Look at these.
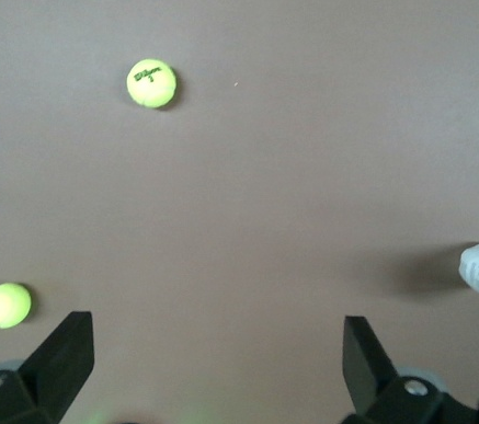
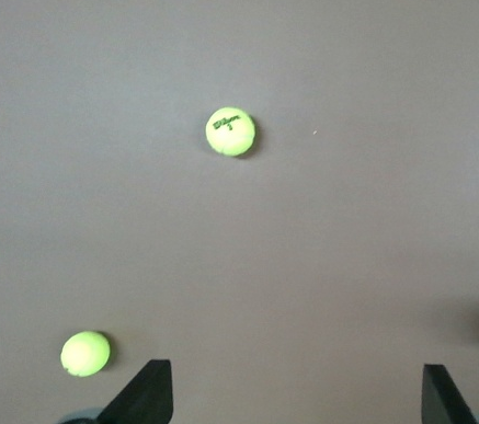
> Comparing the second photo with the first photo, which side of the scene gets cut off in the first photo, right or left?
left
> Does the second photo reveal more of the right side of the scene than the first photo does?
no
